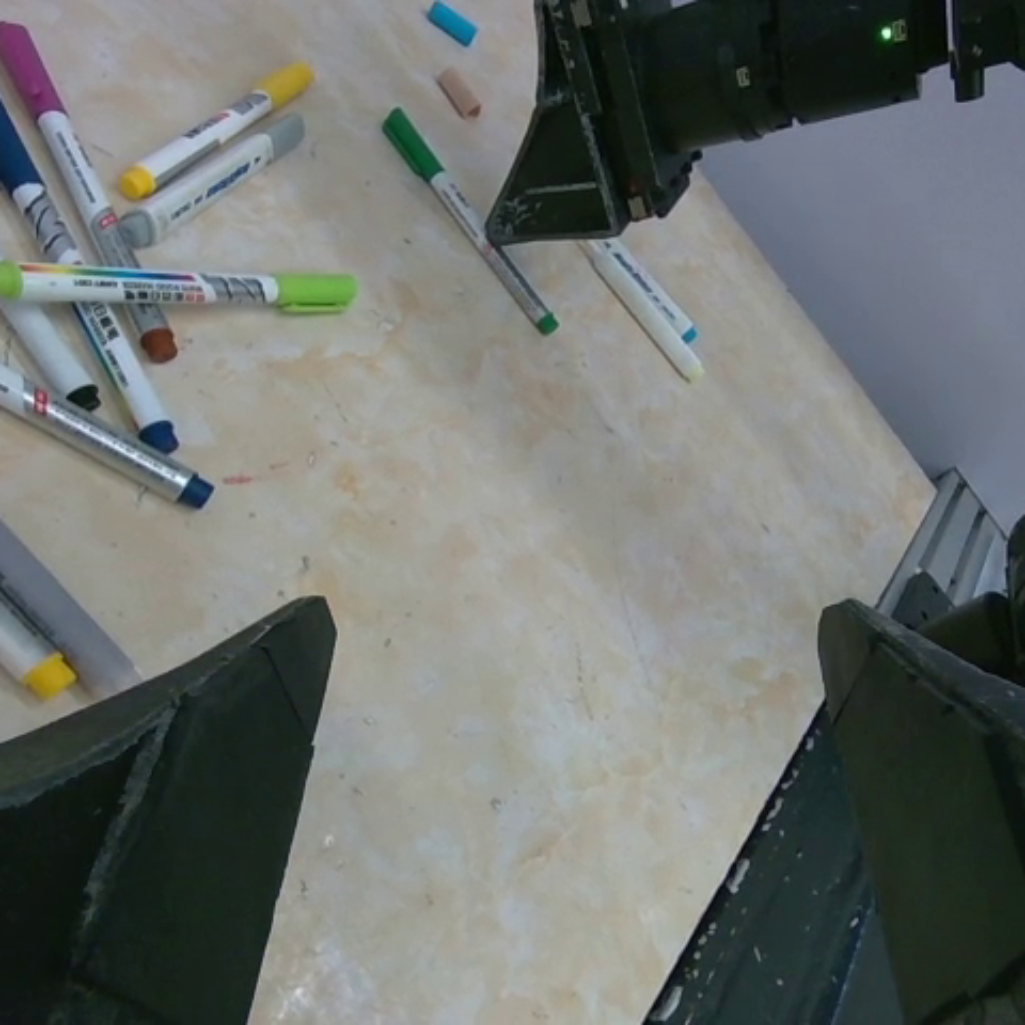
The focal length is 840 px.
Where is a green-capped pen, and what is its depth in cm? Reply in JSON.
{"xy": [406, 139], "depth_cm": 42.3}
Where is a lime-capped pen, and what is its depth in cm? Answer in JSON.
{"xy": [33, 282], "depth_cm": 23.4}
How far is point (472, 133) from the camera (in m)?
0.491
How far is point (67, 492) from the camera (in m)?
0.236
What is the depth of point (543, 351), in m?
0.426
